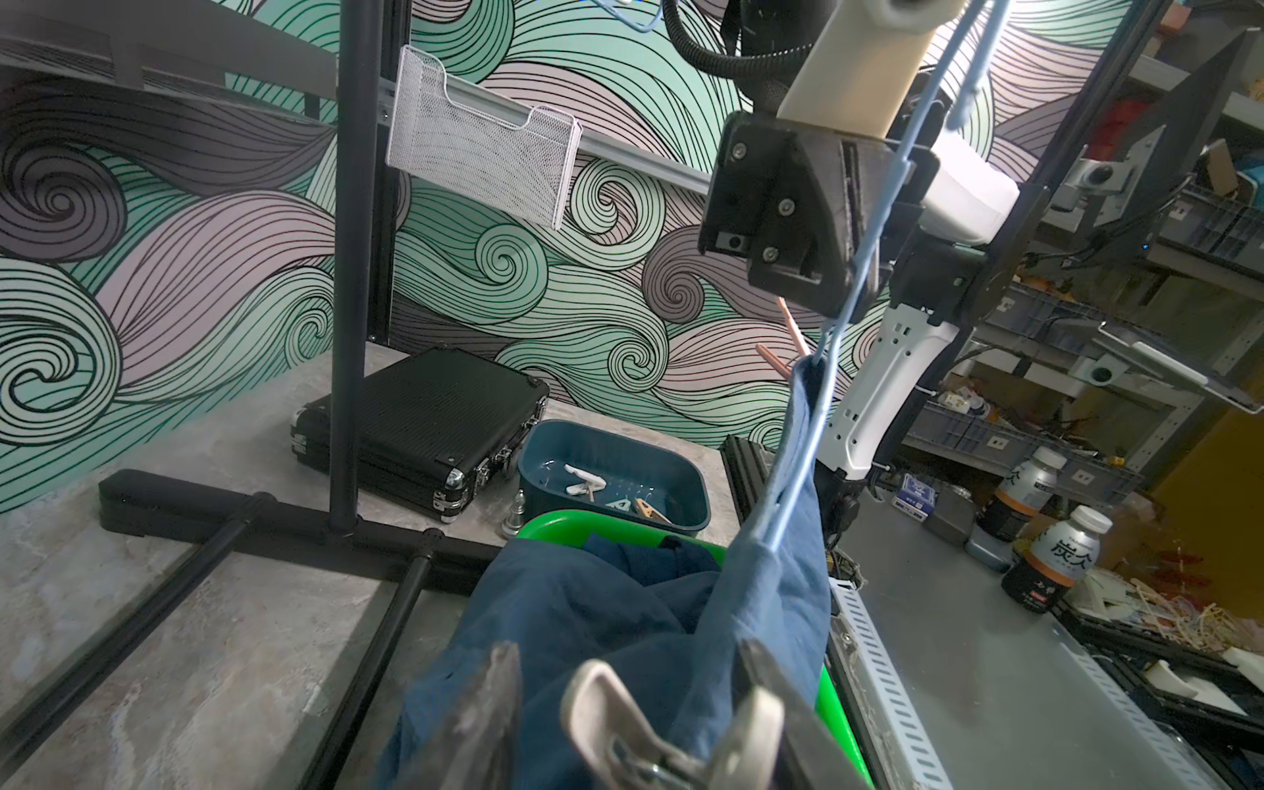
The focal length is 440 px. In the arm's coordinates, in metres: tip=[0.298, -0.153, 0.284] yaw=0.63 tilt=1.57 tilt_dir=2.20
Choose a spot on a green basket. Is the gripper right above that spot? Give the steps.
Green basket: pixel (563, 528)
Going straight down, the gripper lands: below the image
Offset right in the image: about -0.006 m
Offset up in the image: about 0.262 m
Image right, in the arm's axes = (cos(yaw), sin(yaw)) = (cos(0.63), sin(0.63)) = (0.808, 0.589)
Image up, in the arm's axes = (-sin(yaw), cos(yaw)) = (-0.589, 0.808)
Move = offset right * image right + offset up * image up = -0.006 * (0.808, 0.589) + 0.262 * (-0.589, 0.808) = (-0.159, 0.208) m
New position = tip + move = (0.298, -0.153) + (-0.159, 0.208) = (0.139, 0.055) m
Distance to move = sqrt((-0.159)^2 + 0.208^2) = 0.262 m
Lined up (within 0.02 m)? 0.262 >= 0.02, so no
